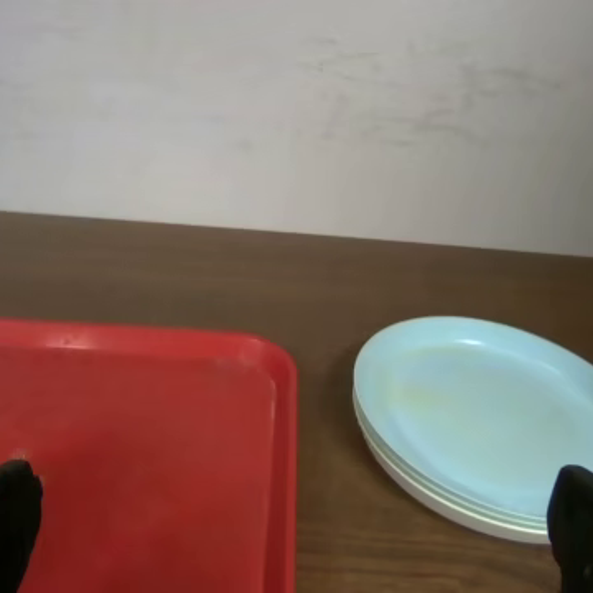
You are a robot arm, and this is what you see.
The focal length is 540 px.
How far must I translate sideways so my jaws align with the tray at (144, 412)? -> Left: 9.7 cm.
How far ahead along the tool axis is the tray from the TCP? -> 21.2 cm.
